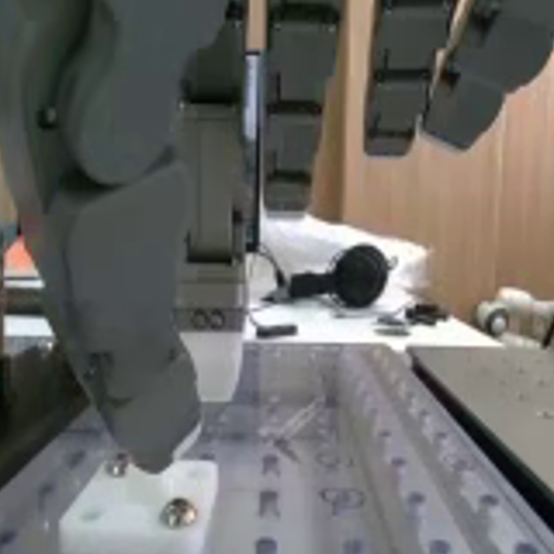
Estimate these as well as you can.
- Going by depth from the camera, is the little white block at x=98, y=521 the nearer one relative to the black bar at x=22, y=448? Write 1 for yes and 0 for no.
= 1
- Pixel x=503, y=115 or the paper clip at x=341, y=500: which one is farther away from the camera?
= pixel x=503, y=115
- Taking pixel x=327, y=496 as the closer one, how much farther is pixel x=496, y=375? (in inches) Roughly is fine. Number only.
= 6
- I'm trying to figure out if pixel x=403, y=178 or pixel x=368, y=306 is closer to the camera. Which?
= pixel x=368, y=306
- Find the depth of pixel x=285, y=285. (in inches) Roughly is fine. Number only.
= 42
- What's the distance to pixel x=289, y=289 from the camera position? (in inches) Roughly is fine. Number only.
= 40
